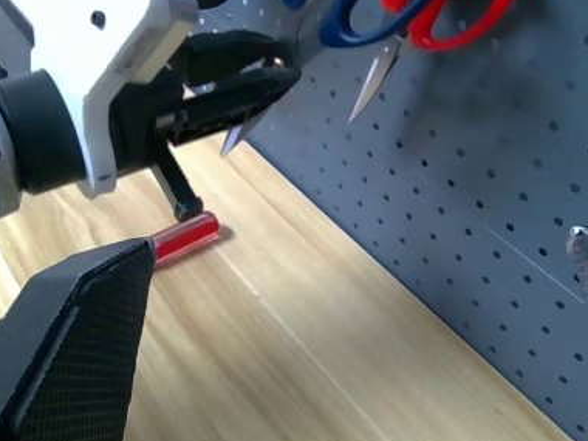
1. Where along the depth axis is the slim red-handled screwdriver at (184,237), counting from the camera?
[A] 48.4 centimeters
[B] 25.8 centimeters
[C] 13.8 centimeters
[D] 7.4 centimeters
[A] 48.4 centimeters
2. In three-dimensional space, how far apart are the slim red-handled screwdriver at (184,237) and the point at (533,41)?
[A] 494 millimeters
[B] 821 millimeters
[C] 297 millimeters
[C] 297 millimeters
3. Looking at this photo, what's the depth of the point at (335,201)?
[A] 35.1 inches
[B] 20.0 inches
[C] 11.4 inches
[B] 20.0 inches
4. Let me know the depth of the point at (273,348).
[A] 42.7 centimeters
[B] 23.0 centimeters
[A] 42.7 centimeters
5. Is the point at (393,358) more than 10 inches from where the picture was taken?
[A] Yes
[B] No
[A] Yes
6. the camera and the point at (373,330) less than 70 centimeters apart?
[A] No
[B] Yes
[B] Yes
